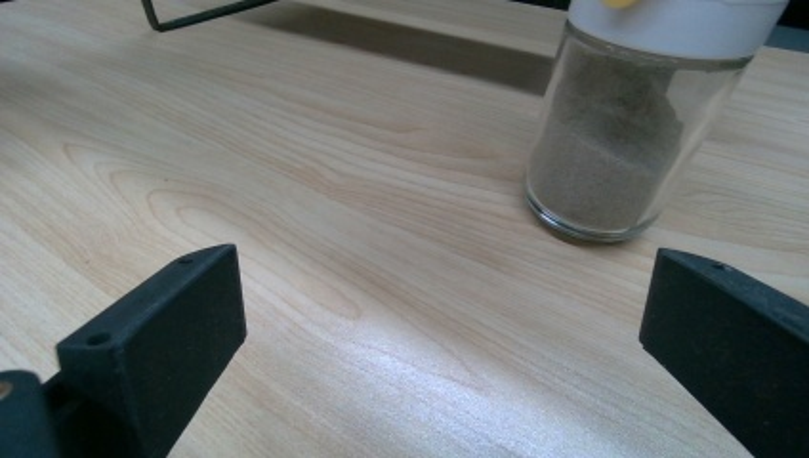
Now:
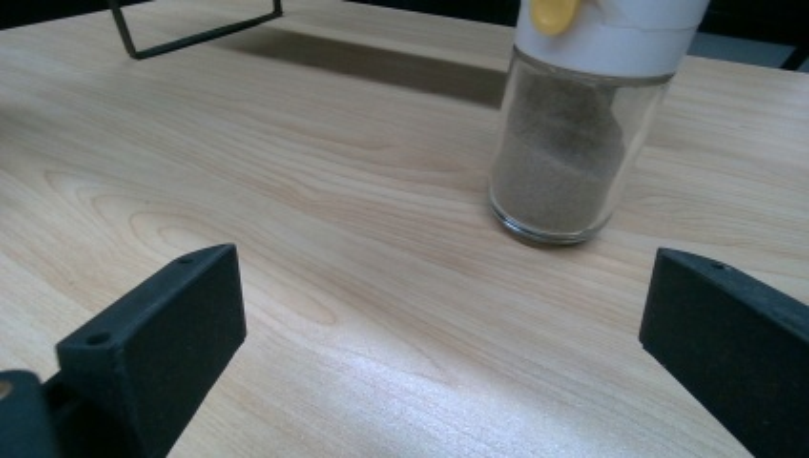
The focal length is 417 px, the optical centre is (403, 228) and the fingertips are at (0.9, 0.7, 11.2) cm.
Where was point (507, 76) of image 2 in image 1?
[556, 57]
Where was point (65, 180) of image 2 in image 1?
[84, 154]
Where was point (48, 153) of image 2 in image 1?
[68, 125]
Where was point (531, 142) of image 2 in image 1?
[578, 130]
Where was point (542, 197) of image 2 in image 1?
[587, 191]
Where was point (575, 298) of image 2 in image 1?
[617, 301]
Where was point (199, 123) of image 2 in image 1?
[220, 98]
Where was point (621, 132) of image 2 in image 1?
[681, 123]
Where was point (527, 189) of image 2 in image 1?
[570, 182]
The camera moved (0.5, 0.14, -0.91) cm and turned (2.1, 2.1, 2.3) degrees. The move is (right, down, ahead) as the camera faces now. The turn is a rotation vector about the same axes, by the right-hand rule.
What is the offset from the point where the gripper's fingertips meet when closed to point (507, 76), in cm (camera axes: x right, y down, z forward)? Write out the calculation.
Match in image 1: (556, 57)
Lens distortion: small
With the camera's turn undone = (556, 57) rotated by (-2.1, -2.1, -2.3) degrees = (530, 71)
Disparity in x = 530 − 507 = 23 px
Pixels from centre = 530 − 403 = 127 px
Depth = (focal length × move right − pixels from centre × move ahead) / disparity = (417 × 0.5 − 127 × (-0.91)) / 23 = (208.5 − (-115.57)) / 23 = 324.07 / 23 = 14.1 cm
Right of the camera = (x − centre x) × depth / focal length = (507 − 403) × 14.1 / 417 = 3.5 cm
Down from the camera = (y − centre y) × depth / focal length = (76 − 228) × 14.1 / 417 = -5.1 cm
From the fingertips = (right, down, depth) − fingertips = (3.5, -5.1, 14.1) − (0.9, 0.7, 11.2) = (2.6, -5.8, 2.9) cm
Would the fingertips close on that exact spot? no
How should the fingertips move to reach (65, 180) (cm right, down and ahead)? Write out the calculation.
Match in image 1: (84, 154)
Lens distortion: small
With the camera's turn undone = (84, 154) rotated by (-2.1, -2.1, -2.3) degrees = (58, 181)
Disparity in x = 58 − 65 = -7 px, too small to triangulate
Estimated depth ≈ 17.5 cm
Right of the camera ≈ -14.4 cm
Down from the camera ≈ -2.1 cm
From the fingertips = (right, down, depth) − fingertips = (-14.4, -2.1, 17.5) − (0.9, 0.7, 11.2) = (-15.3, -2.8, 6.3) cm
Would the fingertips close on that exact spot? no
